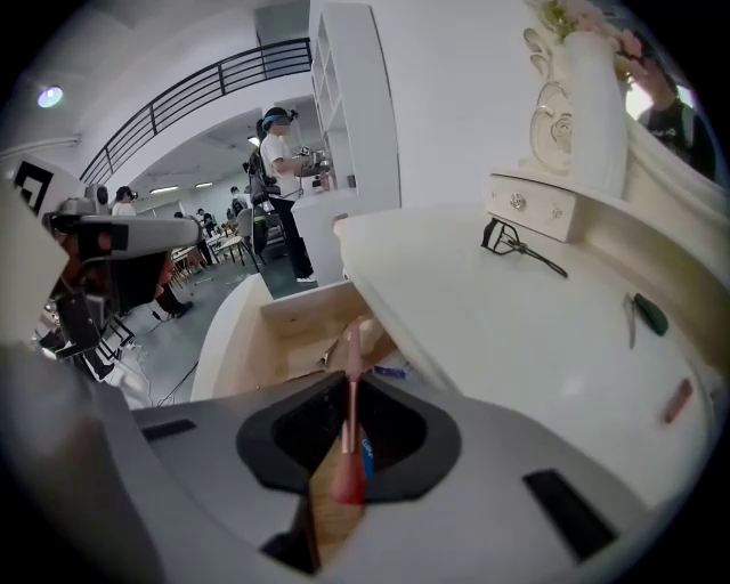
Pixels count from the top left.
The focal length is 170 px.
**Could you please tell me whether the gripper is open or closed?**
Closed on a pinkish object

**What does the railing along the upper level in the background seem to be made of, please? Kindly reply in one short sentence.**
The railing seems to be made of dark-painted metal.

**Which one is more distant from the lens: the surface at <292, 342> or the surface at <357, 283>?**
The surface at <292, 342>, I'd say.

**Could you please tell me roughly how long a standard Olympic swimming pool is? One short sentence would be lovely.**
A standard Olympic swimming pool is 50 metres long.

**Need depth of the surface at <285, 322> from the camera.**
I'd say 11.0 inches.

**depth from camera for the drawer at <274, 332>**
11.0 inches.

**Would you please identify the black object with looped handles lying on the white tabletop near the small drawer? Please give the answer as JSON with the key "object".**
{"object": "eyelash curler"}

